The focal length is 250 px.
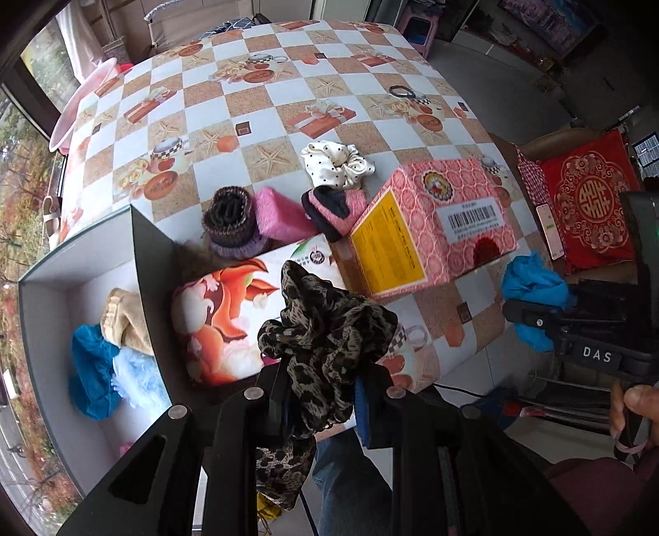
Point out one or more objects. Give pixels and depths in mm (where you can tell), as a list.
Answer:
- black hair tie (401, 92)
- beige cloth (122, 317): 185 mm
- tilted pink carton (436, 222): 133 mm
- pink-and-black sock (333, 205): 228 mm
- dotted scrunchie (336, 163): 266 mm
- open grey box (54, 288)

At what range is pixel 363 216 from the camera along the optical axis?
0.712 ft

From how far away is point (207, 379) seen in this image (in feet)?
0.591

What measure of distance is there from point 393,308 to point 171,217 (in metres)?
0.285

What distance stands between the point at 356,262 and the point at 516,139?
1885 millimetres

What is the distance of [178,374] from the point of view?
6.54 inches

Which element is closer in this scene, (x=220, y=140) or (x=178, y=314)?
(x=178, y=314)

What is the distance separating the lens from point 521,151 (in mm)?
540

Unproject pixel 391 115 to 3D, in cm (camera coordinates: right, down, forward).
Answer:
(10.9, -26.5, 33.1)

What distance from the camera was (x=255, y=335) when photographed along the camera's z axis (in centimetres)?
19.0

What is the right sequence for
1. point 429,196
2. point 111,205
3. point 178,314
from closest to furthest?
point 429,196 → point 178,314 → point 111,205

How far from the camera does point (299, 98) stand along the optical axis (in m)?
0.311

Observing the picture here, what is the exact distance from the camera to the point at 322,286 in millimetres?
107

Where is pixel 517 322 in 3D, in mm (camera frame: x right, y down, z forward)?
(153, 32, 155)

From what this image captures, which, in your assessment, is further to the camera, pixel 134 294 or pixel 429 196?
pixel 134 294

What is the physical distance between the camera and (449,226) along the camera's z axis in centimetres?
13.4

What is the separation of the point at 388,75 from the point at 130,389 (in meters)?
0.616

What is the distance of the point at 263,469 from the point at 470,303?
0.305 meters
